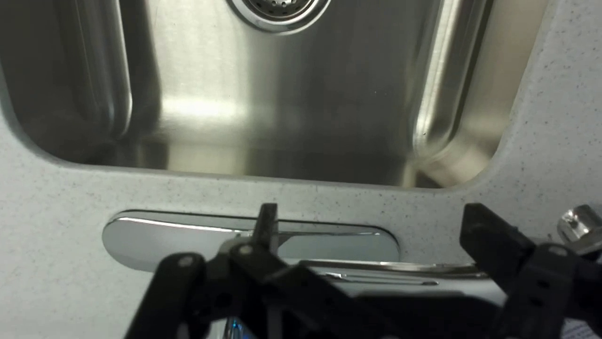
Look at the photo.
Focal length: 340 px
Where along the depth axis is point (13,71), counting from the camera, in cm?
26 cm

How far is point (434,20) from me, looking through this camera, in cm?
35 cm

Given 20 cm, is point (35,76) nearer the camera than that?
no

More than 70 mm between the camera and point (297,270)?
yes

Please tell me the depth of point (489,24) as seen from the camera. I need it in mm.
323 mm

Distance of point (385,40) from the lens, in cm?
38 cm

